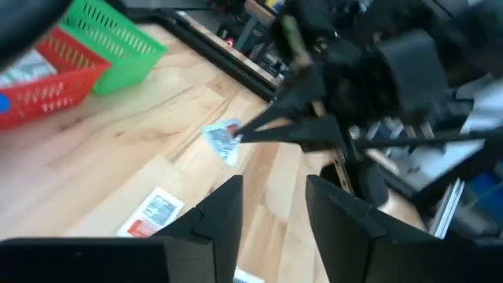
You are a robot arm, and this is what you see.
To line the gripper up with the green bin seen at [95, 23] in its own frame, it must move 0.09 m up.
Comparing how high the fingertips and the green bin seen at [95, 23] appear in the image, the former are lower.
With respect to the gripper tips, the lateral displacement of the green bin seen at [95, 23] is 0.24 m to the left.
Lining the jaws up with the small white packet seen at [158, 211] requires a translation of 0.10 m to the left and 0.08 m down.
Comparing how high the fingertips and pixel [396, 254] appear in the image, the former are higher.
